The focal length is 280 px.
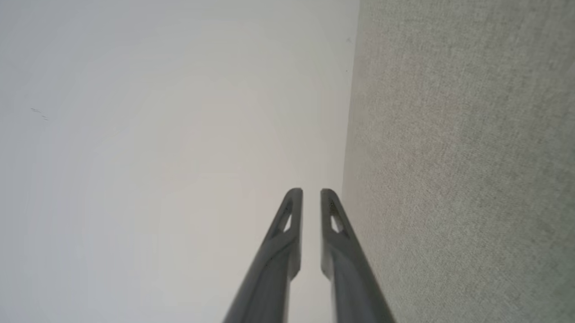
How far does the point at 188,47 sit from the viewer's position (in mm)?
564

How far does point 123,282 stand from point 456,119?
3.034ft

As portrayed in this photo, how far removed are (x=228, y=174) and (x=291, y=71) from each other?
29.5cm

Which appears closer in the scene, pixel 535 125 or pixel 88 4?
pixel 535 125

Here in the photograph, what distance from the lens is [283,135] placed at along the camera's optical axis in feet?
2.184

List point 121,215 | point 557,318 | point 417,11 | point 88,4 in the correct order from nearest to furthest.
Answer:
point 557,318 < point 417,11 < point 88,4 < point 121,215

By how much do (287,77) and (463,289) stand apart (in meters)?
0.530

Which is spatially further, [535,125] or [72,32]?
[72,32]

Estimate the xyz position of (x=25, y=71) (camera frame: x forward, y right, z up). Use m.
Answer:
(0.569, -0.533, 0.184)

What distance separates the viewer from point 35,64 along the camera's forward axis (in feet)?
1.857

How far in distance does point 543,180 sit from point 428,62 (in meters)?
0.101

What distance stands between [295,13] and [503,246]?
551mm

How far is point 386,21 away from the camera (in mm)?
238

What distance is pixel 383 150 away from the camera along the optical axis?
25.5 cm

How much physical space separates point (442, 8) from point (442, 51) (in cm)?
2.6

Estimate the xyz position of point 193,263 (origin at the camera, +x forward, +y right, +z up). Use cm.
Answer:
(80.5, -26.0, -28.4)

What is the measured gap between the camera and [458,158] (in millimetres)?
150

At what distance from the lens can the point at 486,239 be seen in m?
0.136

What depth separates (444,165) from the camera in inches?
6.45

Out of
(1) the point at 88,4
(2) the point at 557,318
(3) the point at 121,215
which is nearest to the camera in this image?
(2) the point at 557,318

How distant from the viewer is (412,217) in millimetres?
208

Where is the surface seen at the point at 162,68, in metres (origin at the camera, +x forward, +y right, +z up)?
(0.581, -0.257, 0.192)

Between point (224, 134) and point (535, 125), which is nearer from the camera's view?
point (535, 125)
